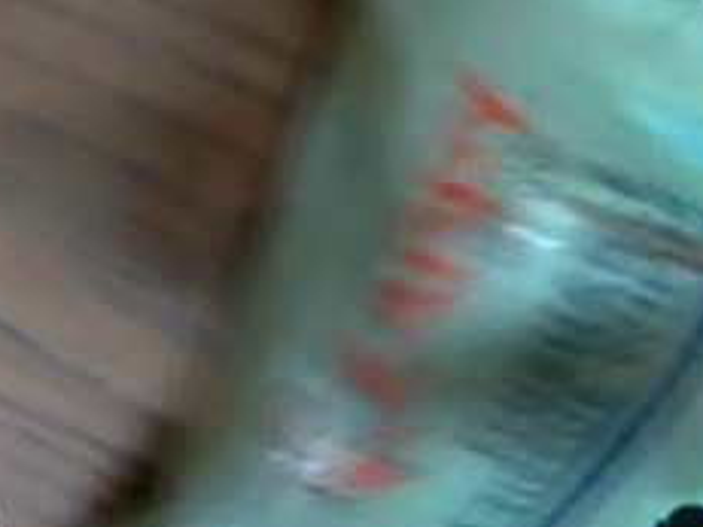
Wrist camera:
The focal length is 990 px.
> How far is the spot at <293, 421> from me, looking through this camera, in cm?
12.5
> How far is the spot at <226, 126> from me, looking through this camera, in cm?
11.6
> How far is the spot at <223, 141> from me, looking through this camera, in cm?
11.6
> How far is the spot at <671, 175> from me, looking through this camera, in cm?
11.2
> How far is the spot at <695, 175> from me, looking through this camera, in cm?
11.2
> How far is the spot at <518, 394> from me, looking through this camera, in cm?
12.2
